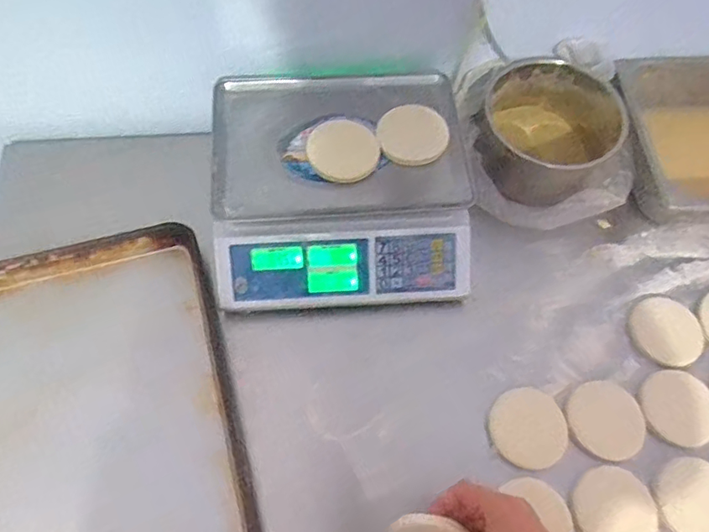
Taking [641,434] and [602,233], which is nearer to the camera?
[641,434]

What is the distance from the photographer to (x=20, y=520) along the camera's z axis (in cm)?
62.8

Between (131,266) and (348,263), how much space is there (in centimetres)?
29.8

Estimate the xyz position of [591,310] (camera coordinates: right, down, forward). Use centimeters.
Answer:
(33.0, 6.3, 76.1)

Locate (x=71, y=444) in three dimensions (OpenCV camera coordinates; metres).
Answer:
(-0.347, 0.219, 0.670)

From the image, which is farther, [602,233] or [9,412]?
[602,233]

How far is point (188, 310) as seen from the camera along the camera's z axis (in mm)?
732

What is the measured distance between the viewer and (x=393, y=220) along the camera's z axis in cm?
69.9

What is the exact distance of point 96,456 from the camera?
0.669m

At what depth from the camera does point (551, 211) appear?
0.779 m

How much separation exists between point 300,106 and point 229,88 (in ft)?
0.329

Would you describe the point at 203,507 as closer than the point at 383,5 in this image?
Yes

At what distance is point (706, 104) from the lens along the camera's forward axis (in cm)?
101.8

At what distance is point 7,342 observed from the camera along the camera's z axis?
0.700 m

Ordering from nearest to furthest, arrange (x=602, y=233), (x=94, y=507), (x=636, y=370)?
(x=94, y=507)
(x=636, y=370)
(x=602, y=233)

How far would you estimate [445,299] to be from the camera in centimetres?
73.6

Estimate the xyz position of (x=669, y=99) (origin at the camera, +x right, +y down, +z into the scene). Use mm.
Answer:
(634, -335, 1100)

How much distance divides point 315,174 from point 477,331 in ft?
0.995

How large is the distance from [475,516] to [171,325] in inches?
17.52

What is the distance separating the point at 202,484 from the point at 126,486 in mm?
92

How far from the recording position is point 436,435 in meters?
0.693

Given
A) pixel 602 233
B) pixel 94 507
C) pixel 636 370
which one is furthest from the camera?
pixel 602 233

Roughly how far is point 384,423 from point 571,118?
54.6cm
